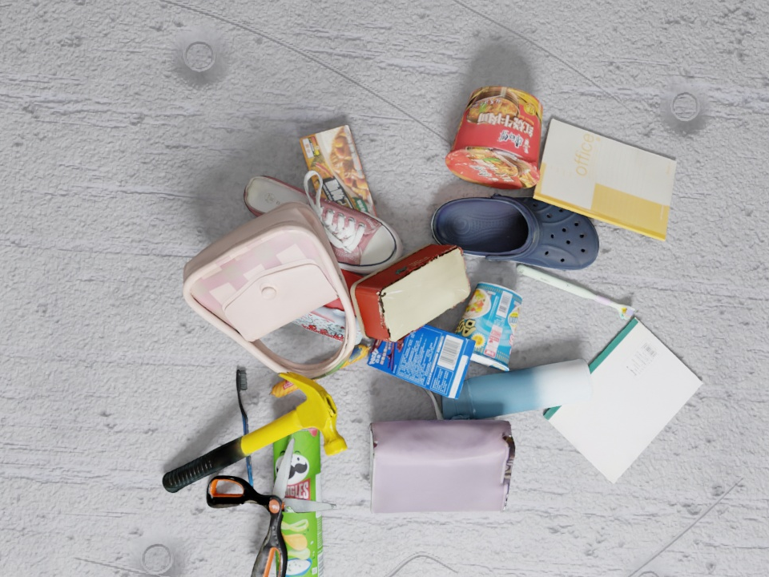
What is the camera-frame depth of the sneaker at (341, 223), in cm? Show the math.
Edge pixels: (244, 190), (396, 260)
Real size across the line of sight ≈ 23.3 cm
Apparent size = √((396 - 244)² + (260 - 190)²) = 167 px
Focal length ≈ 740 px
Depth = focal length × real size / apparent size = 740 × 23.3 / 167 = 103.2 cm
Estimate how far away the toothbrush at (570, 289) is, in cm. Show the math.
Edge pixels: (517, 265), (633, 315)
Real size across the line of sight ≈ 19.1 cm
Apparent size = √((633 - 517)² + (315 - 265)²) = 126 px
Depth = focal length × real size / apparent size = 740 × 19.1 / 126 = 112.2 cm
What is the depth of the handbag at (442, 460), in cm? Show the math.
Edge pixels: (371, 464), (513, 463)
Real size across the line of sight ≈ 20.0 cm
Apparent size = √((513 - 371)² + (464 - 463)²) = 142 px
Depth = focal length × real size / apparent size = 740 × 20.0 / 142 = 104.2 cm
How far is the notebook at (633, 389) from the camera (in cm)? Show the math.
Edge pixels: (668, 347), (575, 449)
Real size across the line of sight ≈ 21.0 cm
Apparent size = √((668 - 575)² + (449 - 347)²) = 138 px
Depth = focal length × real size / apparent size = 740 × 21.0 / 138 = 112.6 cm
